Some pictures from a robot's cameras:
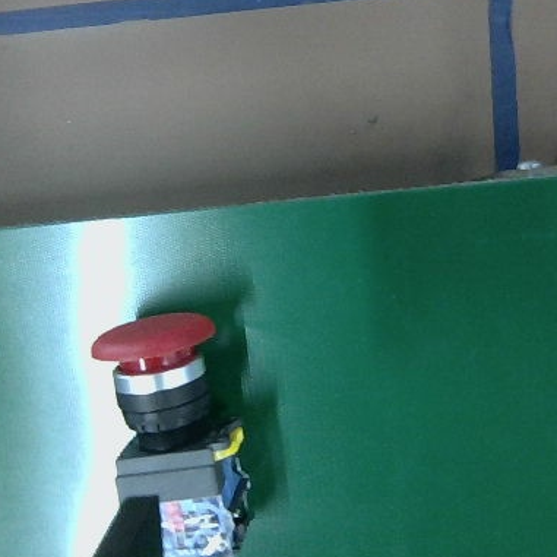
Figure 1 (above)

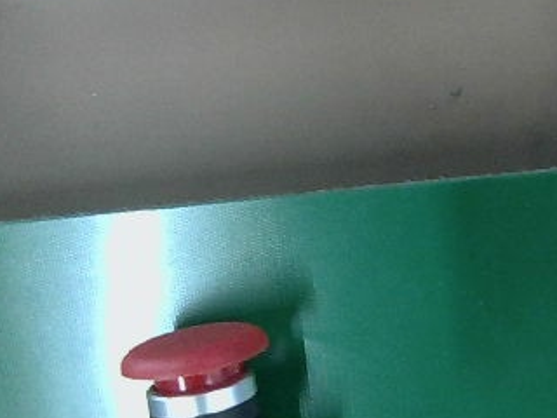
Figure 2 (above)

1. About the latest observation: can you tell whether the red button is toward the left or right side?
left
